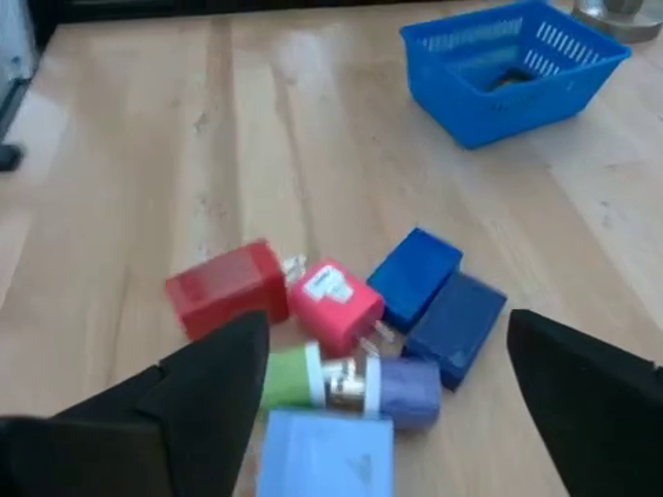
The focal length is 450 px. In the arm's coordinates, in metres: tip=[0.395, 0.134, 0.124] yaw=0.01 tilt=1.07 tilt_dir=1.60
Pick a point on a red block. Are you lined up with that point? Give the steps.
Red block: pixel (224, 287)
Spot straight below the gripper: (380, 452)
Offset right in the picture ≈ -0.070 m
Offset up in the picture ≈ 0.068 m
Picture right, in the arm's axes = (cos(yaw), sin(yaw)) = (cos(0.01), sin(0.01)) = (1.000, 0.010)
Picture up, in the arm's axes = (-sin(yaw), cos(yaw)) = (-0.010, 1.000)
Move = offset right × picture right + offset up × picture up = -0.070 × (1.000, 0.010) + 0.068 × (-0.010, 1.000) = (-0.071, 0.067) m
Target = tip + move = (0.395, 0.134) + (-0.071, 0.067) = (0.324, 0.201) m
Distance to move = √((-0.071)² + 0.067²) = 0.098 m
Lined up (within 0.02 m)? 0.098 ≥ 0.02, so no
